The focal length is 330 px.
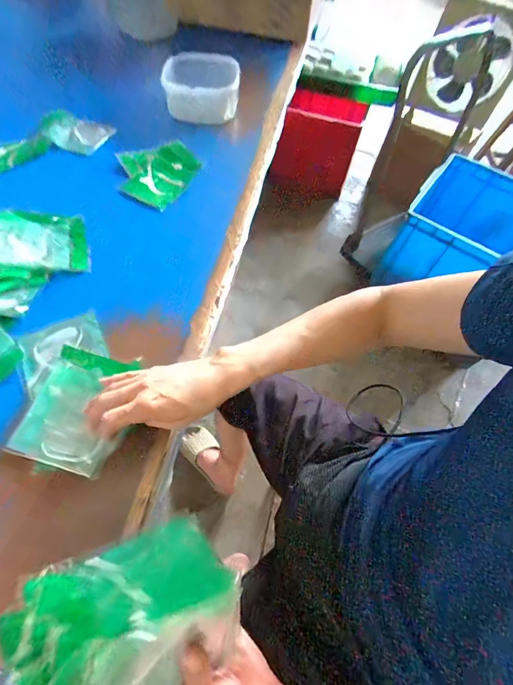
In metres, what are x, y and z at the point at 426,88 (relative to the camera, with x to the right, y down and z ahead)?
(0.654, -0.977, 1.255)

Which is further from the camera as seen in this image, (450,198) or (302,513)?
(450,198)

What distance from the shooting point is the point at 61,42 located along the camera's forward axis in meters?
0.729

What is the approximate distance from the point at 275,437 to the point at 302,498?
129mm

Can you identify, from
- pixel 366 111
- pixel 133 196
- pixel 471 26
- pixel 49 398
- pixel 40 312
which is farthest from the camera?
pixel 366 111

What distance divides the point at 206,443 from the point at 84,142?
2.746 ft

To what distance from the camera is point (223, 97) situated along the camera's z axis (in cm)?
71.4

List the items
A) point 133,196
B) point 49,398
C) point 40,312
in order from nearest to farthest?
point 49,398 → point 40,312 → point 133,196

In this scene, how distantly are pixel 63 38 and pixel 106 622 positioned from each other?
3.491 feet

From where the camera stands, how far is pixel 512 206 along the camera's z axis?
104.5 centimetres

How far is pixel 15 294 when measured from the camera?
0.446m

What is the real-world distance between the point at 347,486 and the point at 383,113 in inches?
75.83

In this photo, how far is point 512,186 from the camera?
104.8 cm

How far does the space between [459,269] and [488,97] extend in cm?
81.7

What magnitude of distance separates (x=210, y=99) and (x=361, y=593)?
3.012 ft

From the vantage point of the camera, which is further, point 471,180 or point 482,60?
point 482,60

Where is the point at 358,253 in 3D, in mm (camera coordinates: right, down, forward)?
(399, -349, 1276)

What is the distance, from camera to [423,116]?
150.5 centimetres

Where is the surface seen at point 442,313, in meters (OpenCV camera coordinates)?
(0.220, -0.035, 0.386)

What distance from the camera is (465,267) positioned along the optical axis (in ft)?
3.401

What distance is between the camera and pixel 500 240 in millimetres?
1083

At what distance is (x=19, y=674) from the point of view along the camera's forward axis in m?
0.222

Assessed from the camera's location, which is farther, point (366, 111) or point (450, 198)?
point (366, 111)
